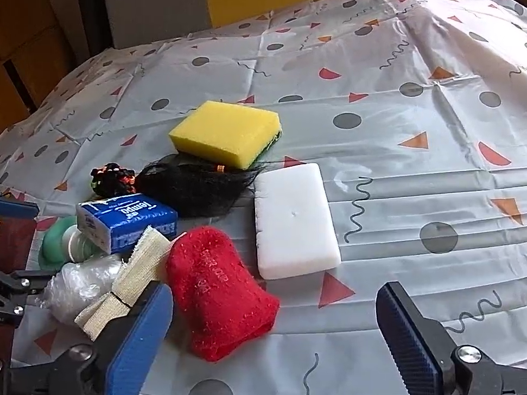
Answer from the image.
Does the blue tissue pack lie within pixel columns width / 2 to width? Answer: no
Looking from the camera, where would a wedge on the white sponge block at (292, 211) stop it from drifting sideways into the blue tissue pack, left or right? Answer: left
